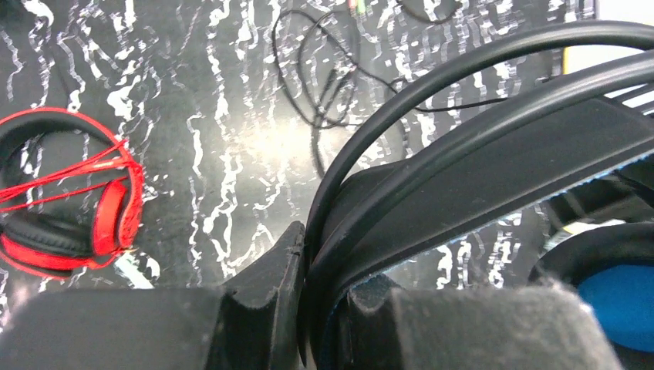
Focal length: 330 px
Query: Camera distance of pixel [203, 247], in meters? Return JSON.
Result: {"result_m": 0.458}
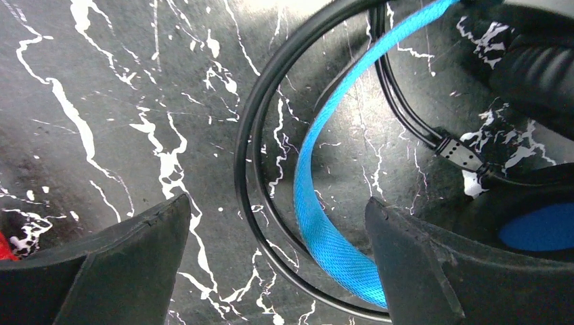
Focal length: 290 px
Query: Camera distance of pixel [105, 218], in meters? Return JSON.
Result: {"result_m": 0.197}
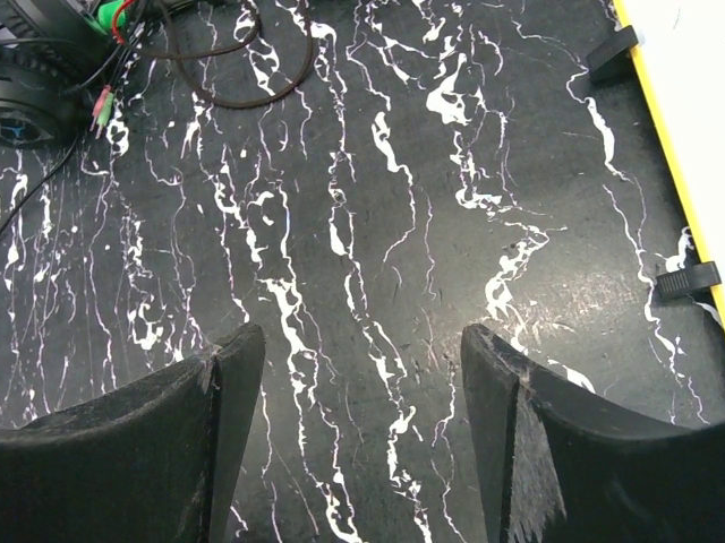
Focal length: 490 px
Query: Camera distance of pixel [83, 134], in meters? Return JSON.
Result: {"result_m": 0.498}
